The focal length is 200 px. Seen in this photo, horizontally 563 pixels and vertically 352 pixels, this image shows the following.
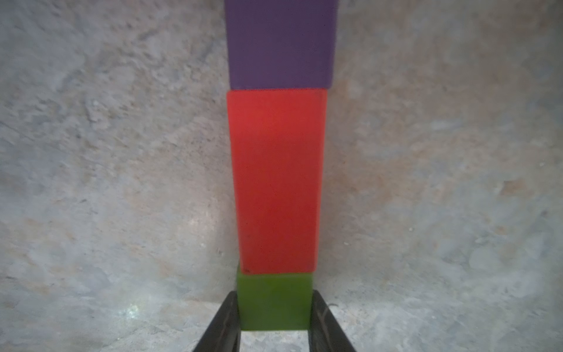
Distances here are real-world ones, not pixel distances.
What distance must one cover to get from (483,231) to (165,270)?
150mm

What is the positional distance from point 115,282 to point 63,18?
0.104m

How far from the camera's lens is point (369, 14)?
0.216 feet

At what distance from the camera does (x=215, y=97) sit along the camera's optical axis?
74mm

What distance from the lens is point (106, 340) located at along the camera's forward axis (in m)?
0.111

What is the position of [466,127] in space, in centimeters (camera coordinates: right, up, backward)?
(7.5, 2.1, -7.6)

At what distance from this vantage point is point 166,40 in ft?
0.225

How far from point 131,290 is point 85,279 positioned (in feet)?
0.074

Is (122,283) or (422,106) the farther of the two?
(122,283)

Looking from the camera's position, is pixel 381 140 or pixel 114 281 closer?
pixel 381 140

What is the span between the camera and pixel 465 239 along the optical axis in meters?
0.091

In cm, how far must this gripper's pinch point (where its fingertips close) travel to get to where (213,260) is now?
3.4

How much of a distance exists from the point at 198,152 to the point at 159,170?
19 mm

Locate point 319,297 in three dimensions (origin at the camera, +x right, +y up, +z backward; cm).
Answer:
(2.0, -4.6, -8.7)

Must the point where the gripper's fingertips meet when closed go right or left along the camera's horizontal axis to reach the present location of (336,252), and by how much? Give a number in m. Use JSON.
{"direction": "right", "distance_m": 0.029}

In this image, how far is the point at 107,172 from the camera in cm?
8.2

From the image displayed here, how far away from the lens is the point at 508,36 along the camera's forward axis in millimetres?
67

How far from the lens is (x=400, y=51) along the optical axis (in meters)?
0.069

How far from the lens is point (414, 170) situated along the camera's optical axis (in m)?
0.081

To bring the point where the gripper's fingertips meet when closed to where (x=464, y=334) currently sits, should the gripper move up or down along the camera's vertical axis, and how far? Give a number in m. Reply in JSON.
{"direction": "down", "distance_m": 0.026}

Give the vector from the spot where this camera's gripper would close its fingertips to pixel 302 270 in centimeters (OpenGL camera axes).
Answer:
(1.0, 2.0, 1.9)

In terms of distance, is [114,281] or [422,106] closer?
[422,106]

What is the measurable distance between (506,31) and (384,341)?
0.450 ft

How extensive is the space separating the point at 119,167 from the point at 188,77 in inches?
1.79

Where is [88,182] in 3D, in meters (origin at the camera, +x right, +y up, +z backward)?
(-0.079, 0.001, -0.084)
